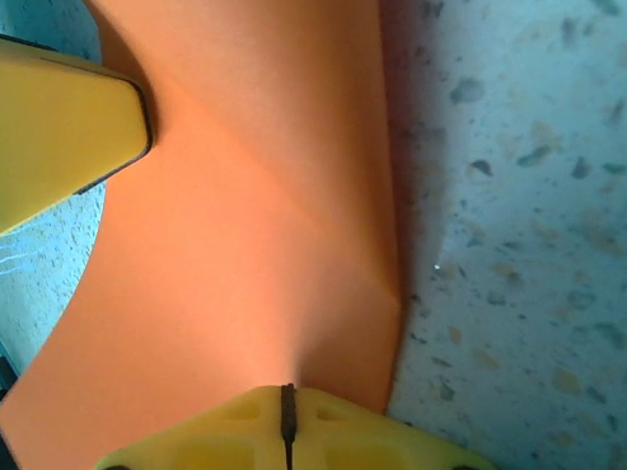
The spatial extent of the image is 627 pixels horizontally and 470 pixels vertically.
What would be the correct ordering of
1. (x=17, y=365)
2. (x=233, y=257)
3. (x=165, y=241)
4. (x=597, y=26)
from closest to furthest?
(x=597, y=26)
(x=233, y=257)
(x=165, y=241)
(x=17, y=365)

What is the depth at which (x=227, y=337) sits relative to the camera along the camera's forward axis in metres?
0.102

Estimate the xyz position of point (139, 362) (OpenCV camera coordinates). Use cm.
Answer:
(-5.1, 3.7, 14.3)

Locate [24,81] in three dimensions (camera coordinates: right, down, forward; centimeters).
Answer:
(-5.1, -2.7, 8.4)

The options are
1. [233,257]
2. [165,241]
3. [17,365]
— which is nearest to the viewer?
[233,257]

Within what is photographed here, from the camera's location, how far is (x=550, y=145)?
0.049 metres

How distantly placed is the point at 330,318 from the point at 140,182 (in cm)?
6.3

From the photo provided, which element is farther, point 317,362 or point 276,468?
point 317,362

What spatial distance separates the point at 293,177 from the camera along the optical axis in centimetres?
7.1

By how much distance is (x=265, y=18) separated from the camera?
6.0cm

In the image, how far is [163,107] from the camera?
9.9cm

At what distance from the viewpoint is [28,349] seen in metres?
0.346

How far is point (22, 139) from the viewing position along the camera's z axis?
0.282ft

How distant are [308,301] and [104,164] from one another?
0.169 feet

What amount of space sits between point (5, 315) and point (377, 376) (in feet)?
1.354

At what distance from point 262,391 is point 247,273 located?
2.1 cm

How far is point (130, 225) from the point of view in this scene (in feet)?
0.410

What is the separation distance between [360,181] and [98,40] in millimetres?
86

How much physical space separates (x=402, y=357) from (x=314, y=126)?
3.5cm

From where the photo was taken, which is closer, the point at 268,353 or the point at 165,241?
the point at 268,353

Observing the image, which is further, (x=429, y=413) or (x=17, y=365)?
(x=17, y=365)

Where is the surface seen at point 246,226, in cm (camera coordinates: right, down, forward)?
(-1.2, -0.1, 8.6)

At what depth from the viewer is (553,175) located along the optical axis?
0.163 ft
